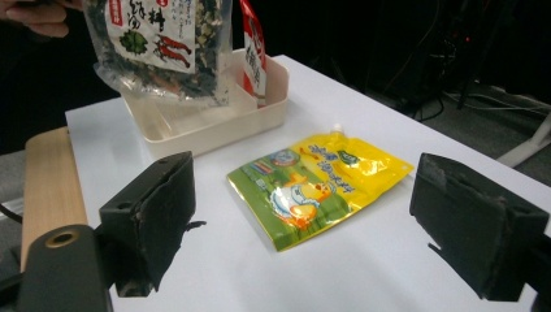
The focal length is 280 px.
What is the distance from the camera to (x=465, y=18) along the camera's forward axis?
1.63 meters

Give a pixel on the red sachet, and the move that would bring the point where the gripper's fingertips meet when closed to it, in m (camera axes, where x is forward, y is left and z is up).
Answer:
[254, 52], offset (0.272, 0.037, 0.147)

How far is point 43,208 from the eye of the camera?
0.37 metres

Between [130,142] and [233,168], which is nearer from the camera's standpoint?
[233,168]

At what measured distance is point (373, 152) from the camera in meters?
0.39

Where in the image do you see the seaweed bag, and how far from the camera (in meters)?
(161, 44), 0.292 meters

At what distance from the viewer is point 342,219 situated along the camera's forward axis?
0.32m

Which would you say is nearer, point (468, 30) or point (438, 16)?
point (438, 16)

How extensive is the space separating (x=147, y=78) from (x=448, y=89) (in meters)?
1.97

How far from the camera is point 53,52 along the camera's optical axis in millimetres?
1105

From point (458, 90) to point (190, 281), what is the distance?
2069 mm

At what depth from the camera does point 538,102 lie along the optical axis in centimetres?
171.5

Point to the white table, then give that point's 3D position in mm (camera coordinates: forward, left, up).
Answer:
[402, 273], at (273, -124, -115)

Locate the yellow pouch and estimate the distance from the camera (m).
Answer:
[319,186], 0.336 m

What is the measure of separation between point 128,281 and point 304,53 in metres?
1.75

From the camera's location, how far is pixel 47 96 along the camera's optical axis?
1.18m

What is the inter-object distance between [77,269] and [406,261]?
0.30 m

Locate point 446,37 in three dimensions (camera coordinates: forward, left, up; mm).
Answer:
(1631, -998, 689)

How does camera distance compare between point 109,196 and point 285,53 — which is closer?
point 109,196

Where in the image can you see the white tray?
[215,120]

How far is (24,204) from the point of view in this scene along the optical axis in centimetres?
37.8

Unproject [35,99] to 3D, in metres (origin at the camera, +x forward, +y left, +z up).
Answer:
(1.168, 0.996, 0.234)
